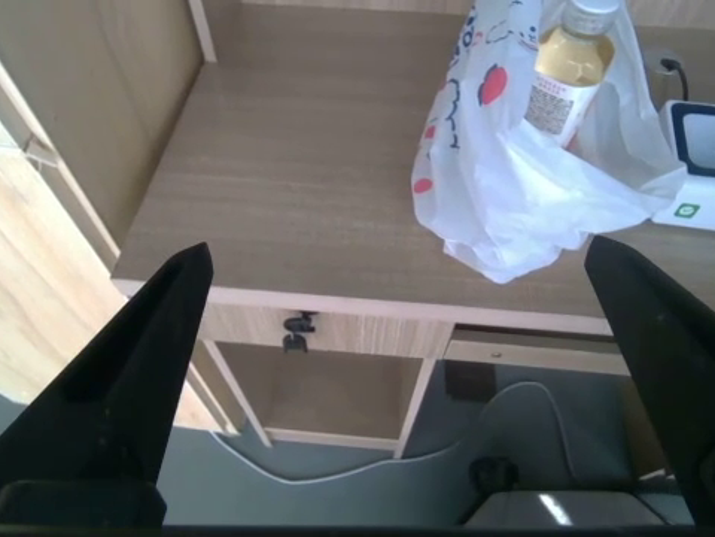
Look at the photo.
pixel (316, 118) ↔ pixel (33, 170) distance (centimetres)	27.7
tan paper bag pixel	not visible
